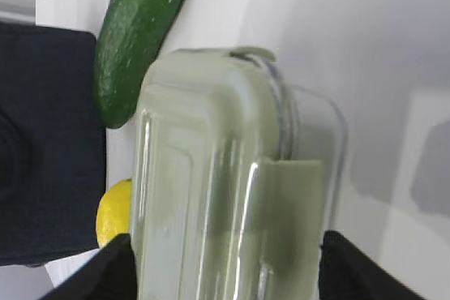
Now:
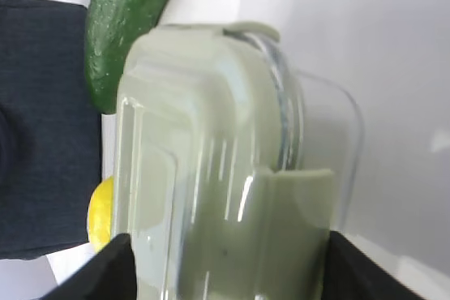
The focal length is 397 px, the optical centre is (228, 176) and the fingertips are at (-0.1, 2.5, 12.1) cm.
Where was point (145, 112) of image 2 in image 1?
[162, 120]
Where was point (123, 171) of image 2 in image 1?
[141, 172]
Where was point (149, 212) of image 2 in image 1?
[166, 204]
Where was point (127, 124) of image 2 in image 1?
[145, 131]
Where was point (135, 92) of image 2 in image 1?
[153, 104]
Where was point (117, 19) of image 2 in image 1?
[125, 44]
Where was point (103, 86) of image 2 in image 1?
[111, 103]
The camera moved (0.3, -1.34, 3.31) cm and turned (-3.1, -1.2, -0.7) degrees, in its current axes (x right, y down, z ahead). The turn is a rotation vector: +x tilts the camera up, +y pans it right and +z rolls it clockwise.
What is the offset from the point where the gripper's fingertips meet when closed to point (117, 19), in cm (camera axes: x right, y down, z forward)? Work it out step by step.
Match in image 1: (125, 44)
Lens distortion: small
With the camera's turn undone = (125, 44) rotated by (3.1, 1.2, 0.7) degrees = (134, 19)
Disparity in x = 134 − 117 = 17 px
Pixels from centre = 134 − 228 = -94 px
Depth = (focal length × move right − pixels from centre × move ahead) / disparity = (397 × 0.3 − (-94) × 3.31) / 17 = (119.1 − (-311.14)) / 17 = 430.24 / 17 = 25.3 cm
Right of the camera = (x − centre x) × depth / focal length = (117 − 228) × 25.3 / 397 = -7.1 cm
Down from the camera = (y − centre y) × depth / focal length = (19 − 176) × 25.3 / 397 = -10.0 cm
From the fingertips = (right, down, depth) − fingertips = (-7.1, -10.0, 25.3) − (-0.1, 2.5, 12.1) = (-7.0, -12.5, 13.2) cm
If I closed now, would that point be between the fingertips? no
